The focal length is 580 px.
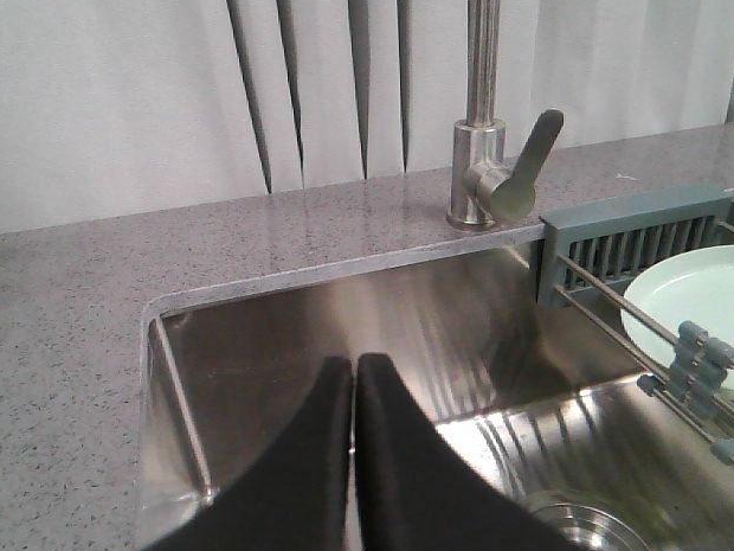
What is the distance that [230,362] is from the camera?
19.31 inches

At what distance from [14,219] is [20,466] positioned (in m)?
0.35

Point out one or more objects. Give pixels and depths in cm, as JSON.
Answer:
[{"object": "grey speckled counter", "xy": [72, 321], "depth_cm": 42.5}, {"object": "shiny steel sink", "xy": [380, 314], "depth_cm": 52.0}]

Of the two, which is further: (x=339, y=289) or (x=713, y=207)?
(x=713, y=207)

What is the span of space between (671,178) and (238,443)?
1.689 feet

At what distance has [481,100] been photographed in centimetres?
49.3

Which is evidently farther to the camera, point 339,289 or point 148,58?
point 148,58

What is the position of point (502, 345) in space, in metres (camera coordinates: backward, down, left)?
(-0.577, 0.068, -0.132)

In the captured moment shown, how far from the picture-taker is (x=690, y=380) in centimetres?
40.7

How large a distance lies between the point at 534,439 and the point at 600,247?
0.621 feet

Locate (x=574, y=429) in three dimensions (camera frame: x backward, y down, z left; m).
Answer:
(-0.565, 0.144, -0.195)

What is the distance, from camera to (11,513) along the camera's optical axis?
0.922 feet

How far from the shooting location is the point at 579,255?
54.6 centimetres

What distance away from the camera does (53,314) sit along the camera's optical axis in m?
0.43

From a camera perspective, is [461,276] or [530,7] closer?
[461,276]

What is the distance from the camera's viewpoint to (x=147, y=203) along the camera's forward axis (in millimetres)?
599

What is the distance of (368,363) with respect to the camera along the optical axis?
11.2 centimetres

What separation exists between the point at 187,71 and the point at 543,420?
1.600 ft
